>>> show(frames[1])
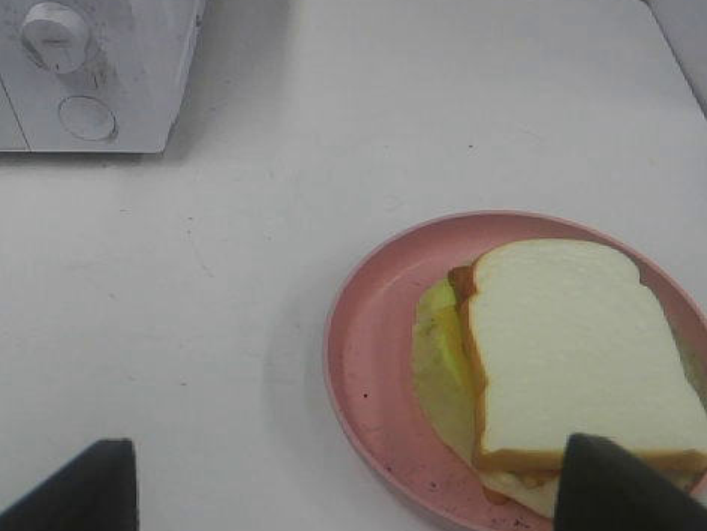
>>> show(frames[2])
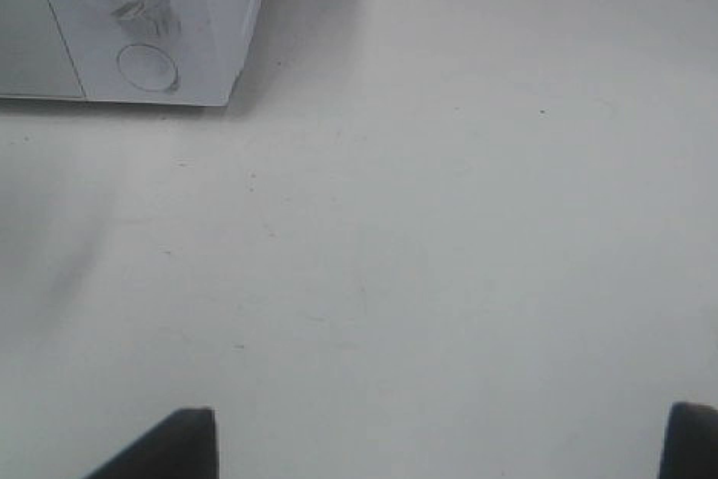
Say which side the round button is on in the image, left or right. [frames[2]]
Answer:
Left.
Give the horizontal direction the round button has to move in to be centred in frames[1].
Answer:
Right.
